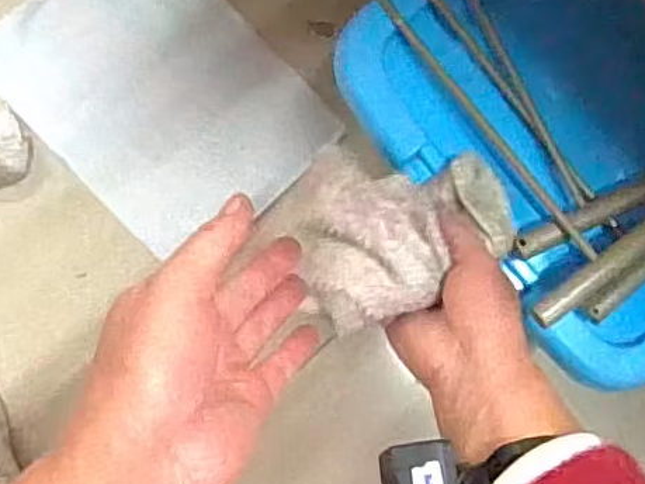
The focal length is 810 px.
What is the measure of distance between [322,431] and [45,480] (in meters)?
0.485

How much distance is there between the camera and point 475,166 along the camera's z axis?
0.493m

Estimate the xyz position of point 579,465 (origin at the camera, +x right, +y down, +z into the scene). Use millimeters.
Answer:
(113, 98, 349)

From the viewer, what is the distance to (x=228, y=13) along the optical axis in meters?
0.759

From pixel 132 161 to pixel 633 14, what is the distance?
0.455 m

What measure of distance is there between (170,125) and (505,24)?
34.3 cm

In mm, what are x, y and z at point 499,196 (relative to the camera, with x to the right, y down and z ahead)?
(109, -28, 487)

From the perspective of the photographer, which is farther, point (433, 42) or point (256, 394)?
point (433, 42)

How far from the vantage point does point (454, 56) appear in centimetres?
51.1

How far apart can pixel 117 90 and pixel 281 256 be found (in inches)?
16.38

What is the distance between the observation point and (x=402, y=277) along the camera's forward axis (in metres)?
0.437

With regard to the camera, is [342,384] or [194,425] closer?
[194,425]

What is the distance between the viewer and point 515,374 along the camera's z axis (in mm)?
402

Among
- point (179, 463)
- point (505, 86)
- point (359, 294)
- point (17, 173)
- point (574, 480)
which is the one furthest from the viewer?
point (17, 173)

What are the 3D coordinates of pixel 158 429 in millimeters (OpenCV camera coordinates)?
(-54, 62, 280)

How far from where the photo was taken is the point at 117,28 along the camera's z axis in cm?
75.6

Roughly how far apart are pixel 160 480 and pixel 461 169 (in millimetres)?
273

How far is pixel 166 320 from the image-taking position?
29.2 centimetres

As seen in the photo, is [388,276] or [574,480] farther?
[388,276]

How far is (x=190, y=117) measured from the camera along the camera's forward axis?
76.4cm

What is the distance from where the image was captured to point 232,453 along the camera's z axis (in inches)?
12.15

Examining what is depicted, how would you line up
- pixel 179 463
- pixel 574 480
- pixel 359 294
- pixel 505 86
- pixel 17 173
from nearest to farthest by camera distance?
1. pixel 179 463
2. pixel 574 480
3. pixel 359 294
4. pixel 505 86
5. pixel 17 173

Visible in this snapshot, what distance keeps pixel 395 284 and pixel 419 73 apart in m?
0.152
